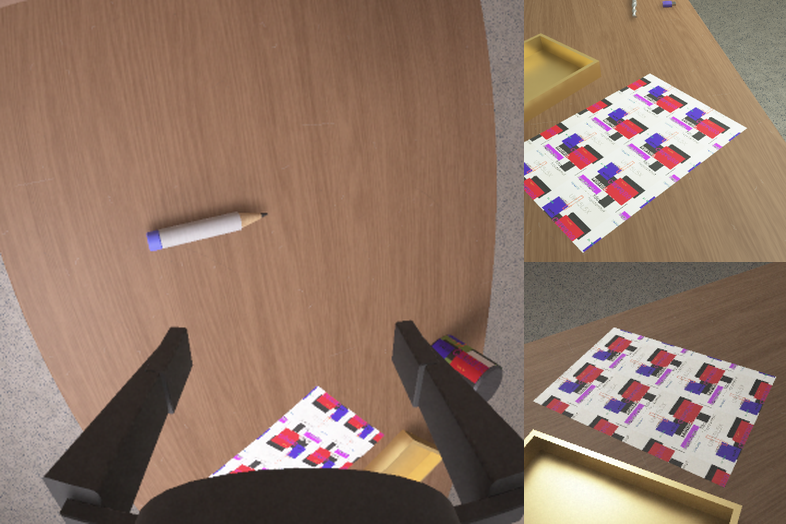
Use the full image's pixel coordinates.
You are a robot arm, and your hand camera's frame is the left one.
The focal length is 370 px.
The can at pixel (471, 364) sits 424 millimetres from the gripper's fingertips.
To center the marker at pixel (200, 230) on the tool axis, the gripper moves 80 millimetres to the left and 2 millimetres up.
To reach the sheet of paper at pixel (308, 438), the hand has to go right.
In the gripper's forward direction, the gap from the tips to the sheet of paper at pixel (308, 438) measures 265 millimetres.
